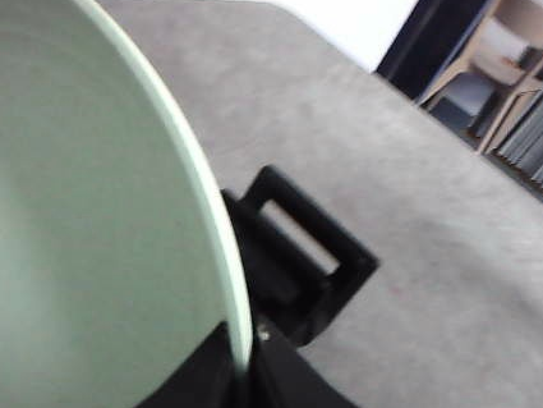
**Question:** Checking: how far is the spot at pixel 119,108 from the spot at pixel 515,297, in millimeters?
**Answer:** 622 mm.

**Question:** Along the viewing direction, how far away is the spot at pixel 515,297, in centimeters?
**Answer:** 66.5 cm.

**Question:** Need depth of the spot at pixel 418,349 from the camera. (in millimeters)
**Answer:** 512 mm.

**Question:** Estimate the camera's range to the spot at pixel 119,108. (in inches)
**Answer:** 5.6 in.

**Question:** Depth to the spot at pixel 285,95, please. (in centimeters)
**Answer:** 79.4 cm.

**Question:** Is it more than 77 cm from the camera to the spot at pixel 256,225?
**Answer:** No.

